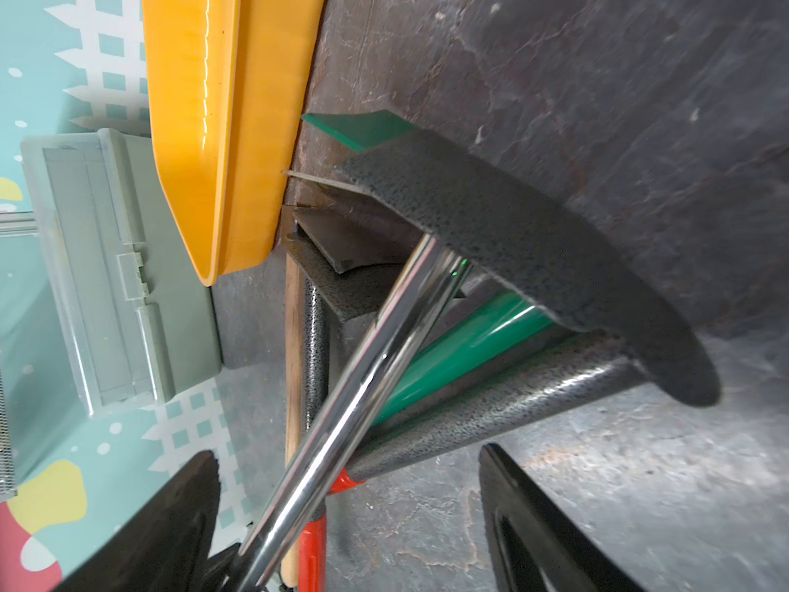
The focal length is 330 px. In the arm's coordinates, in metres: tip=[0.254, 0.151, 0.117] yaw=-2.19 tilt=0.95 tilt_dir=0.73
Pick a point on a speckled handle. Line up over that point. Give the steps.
Speckled handle: pixel (469, 410)
Spot straight below the gripper: (500, 382)
Error right in the picture ≈ -0.012 m
Error up in the picture ≈ -0.020 m
Picture right, in the arm's axes = (cos(yaw), sin(yaw)) = (cos(-2.19), sin(-2.19)) = (-0.580, -0.814)
Picture up, in the arm's axes = (-sin(yaw), cos(yaw)) = (0.814, -0.580)
Move = error right · picture right + error up · picture up = -0.012 · (-0.580, -0.814) + (-0.020) · (0.814, -0.580) = (-0.009, 0.021) m
New position = tip + move = (0.254, 0.151) + (-0.009, 0.021) = (0.245, 0.172) m
Length of the move = √((-0.009)² + 0.021²) = 0.023 m
Lined up before moving (within 0.02 m)? 0.023 ≥ 0.02, so no
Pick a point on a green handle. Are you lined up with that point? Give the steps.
Green handle: pixel (469, 332)
Spot straight below the gripper: (500, 382)
Error right in the picture ≈ -0.021 m
Error up in the picture ≈ 0.011 m
Picture right, in the arm's axes = (cos(yaw), sin(yaw)) = (cos(-2.19), sin(-2.19)) = (-0.580, -0.814)
Picture up, in the arm's axes = (-sin(yaw), cos(yaw)) = (0.814, -0.580)
Move = error right · picture right + error up · picture up = -0.021 · (-0.580, -0.814) + 0.011 · (0.814, -0.580) = (0.021, 0.011) m
New position = tip + move = (0.254, 0.151) + (0.021, 0.011) = (0.275, 0.162) m
Length of the move = √(0.021² + 0.011²) = 0.024 m
Lined up (within 0.02 m)? 0.024 ≥ 0.02, so no
